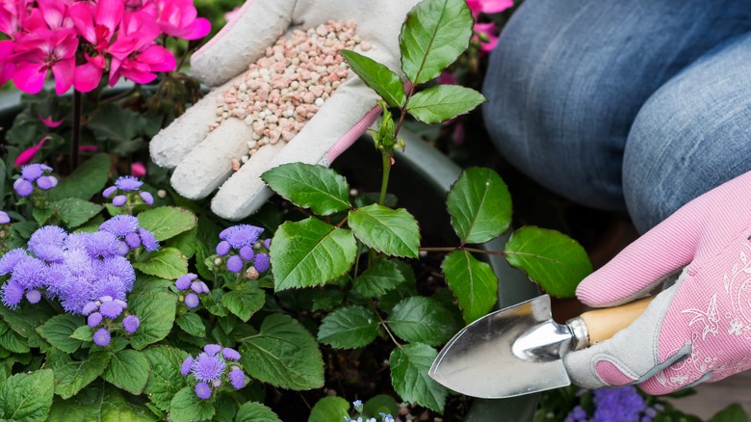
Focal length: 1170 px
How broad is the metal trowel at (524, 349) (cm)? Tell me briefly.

I'd put it at 6.8 cm.

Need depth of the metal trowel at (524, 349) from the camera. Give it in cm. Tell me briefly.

88.7 cm from the camera.

